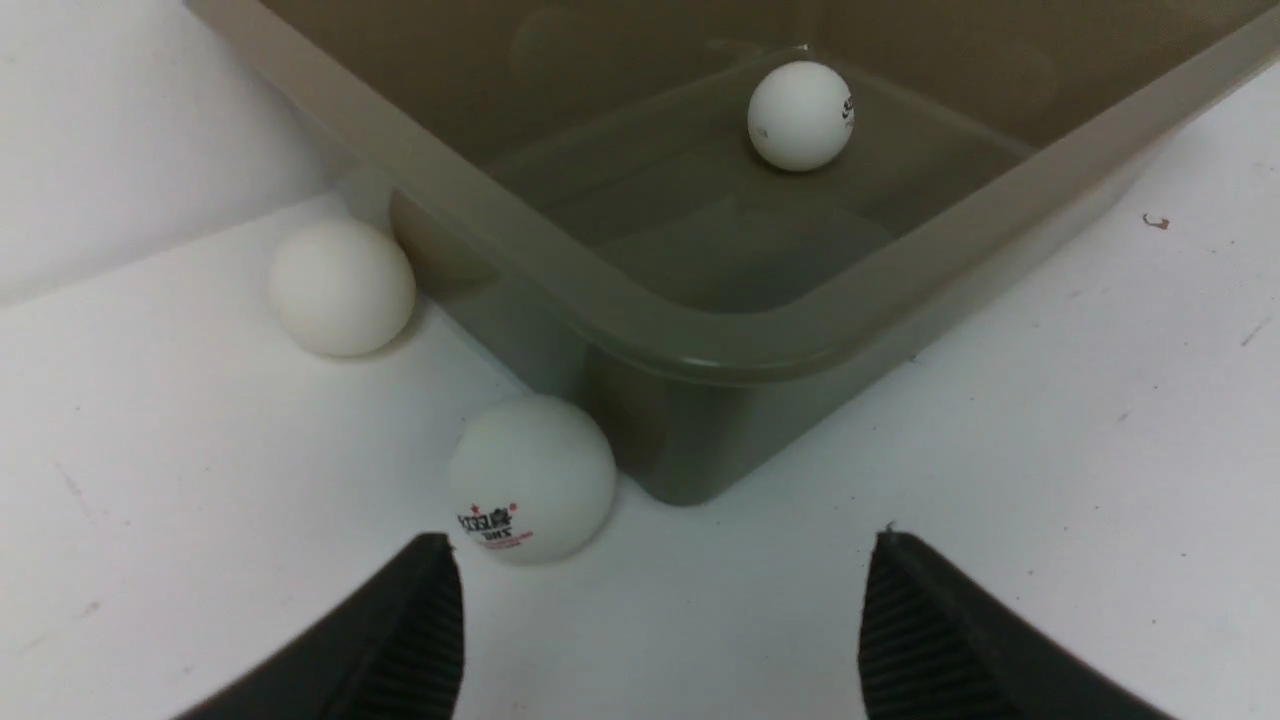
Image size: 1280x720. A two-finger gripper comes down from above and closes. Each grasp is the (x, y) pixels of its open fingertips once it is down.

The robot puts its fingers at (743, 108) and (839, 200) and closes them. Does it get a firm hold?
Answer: Yes

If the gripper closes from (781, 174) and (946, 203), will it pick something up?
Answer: No

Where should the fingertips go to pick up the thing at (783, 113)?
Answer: [[716, 136], [871, 164]]

